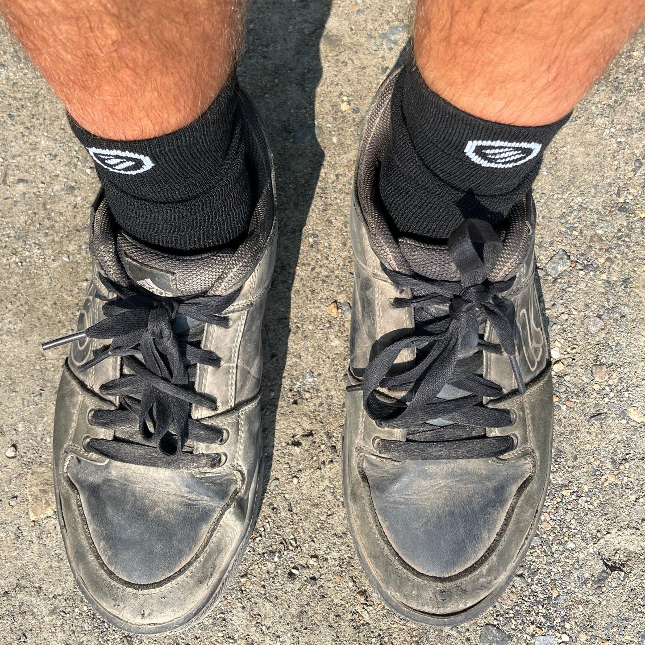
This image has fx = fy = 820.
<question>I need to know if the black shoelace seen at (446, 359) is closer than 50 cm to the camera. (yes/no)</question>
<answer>Yes.</answer>
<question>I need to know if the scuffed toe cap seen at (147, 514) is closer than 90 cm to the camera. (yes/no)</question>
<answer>Yes.</answer>
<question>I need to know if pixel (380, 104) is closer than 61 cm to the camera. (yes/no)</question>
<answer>Yes.</answer>
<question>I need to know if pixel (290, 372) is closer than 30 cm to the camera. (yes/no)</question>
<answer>No.</answer>
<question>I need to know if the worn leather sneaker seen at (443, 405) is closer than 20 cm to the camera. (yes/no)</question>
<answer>No.</answer>
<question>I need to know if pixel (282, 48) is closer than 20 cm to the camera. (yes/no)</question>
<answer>No.</answer>
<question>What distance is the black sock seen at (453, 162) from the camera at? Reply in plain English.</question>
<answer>The black sock seen at (453, 162) lies at roughly 39.4 cm from the camera.</answer>
